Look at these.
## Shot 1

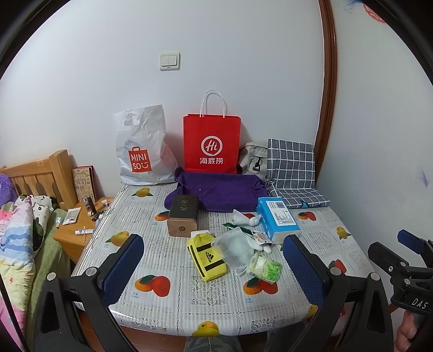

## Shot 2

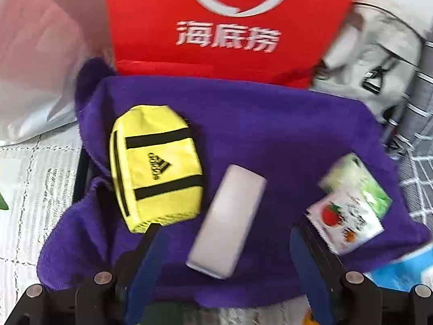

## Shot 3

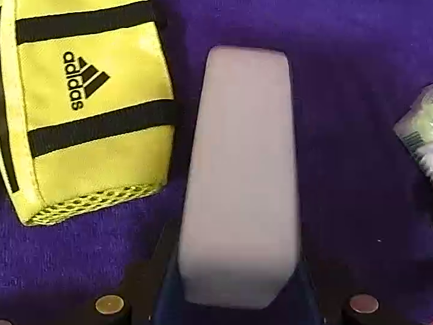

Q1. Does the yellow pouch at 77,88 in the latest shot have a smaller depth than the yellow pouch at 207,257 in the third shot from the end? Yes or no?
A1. yes

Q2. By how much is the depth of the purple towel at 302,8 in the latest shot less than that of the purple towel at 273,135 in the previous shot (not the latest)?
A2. 66 mm

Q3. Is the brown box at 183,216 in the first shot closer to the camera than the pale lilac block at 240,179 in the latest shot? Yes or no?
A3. no

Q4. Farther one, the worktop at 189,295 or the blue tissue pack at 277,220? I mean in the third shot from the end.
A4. the blue tissue pack

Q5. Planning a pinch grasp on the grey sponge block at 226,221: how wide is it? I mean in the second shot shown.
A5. about 32 mm

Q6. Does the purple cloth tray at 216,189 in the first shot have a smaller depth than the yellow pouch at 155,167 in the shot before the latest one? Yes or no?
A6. no

